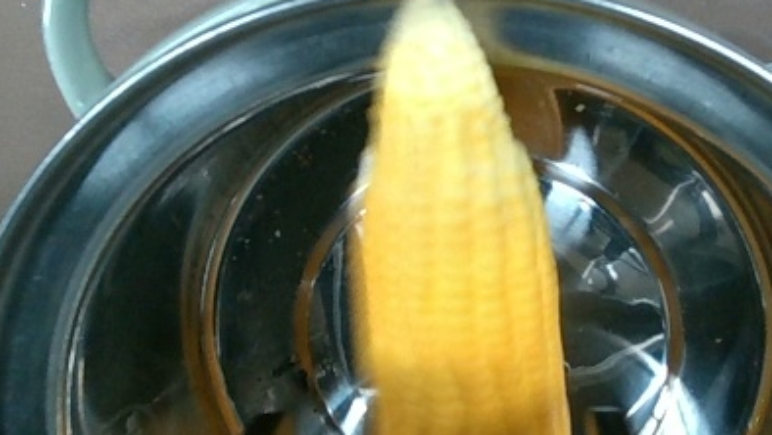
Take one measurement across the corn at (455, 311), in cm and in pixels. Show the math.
Real size ≈ 4.8 cm
Edge pixels: (355, 320), (558, 303)
Apparent size = √((558 − 355)² + (320 − 303)²) = 204 px
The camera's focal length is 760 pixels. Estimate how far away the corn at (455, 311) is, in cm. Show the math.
Depth = focal length × real size / apparent size = 760 × 4.8 / 204 = 17.9 cm
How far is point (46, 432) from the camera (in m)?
0.184
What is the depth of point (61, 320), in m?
0.180
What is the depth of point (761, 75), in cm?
13.9
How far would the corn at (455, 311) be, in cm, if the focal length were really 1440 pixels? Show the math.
Depth = focal length × real size / apparent size = 1440 × 4.8 / 204 = 33.9 cm
